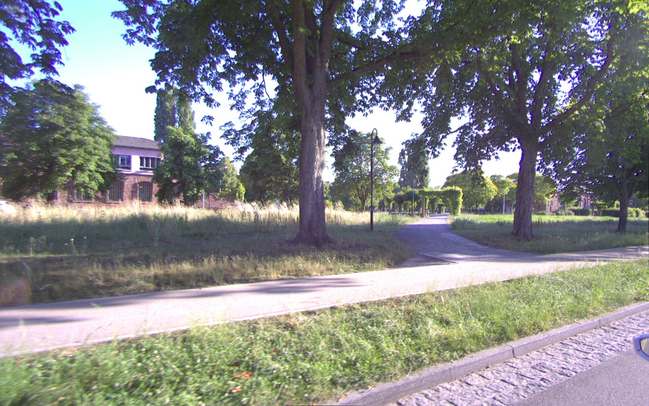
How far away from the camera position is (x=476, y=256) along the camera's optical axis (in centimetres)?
986

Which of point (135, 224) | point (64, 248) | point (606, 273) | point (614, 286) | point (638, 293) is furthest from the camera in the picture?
point (135, 224)

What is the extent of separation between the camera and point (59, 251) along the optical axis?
851 cm

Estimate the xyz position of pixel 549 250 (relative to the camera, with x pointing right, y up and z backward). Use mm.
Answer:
(7488, -1473, -11221)

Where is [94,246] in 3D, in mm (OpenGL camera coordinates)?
(-6691, -1125, -9560)

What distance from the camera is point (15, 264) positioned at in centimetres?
652

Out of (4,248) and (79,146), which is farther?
(79,146)

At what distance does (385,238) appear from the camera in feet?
39.1

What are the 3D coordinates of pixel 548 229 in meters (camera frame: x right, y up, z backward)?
(11.90, -1.24, -17.89)

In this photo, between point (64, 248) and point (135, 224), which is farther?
point (135, 224)

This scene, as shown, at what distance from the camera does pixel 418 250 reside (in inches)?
418

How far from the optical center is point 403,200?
69.9 m

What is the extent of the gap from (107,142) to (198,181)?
8.04 metres

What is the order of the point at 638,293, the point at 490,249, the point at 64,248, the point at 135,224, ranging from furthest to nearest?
the point at 135,224 → the point at 490,249 → the point at 64,248 → the point at 638,293

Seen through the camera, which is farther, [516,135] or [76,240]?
[516,135]

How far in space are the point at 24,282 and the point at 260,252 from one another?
433cm

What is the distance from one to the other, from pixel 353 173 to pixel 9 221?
29.1 m

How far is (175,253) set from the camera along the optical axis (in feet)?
26.5

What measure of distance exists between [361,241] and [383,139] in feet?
104

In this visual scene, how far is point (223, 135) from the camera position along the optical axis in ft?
35.3

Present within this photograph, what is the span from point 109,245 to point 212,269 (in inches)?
191

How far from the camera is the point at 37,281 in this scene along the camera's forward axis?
5.34 meters

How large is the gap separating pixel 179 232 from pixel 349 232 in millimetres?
6950
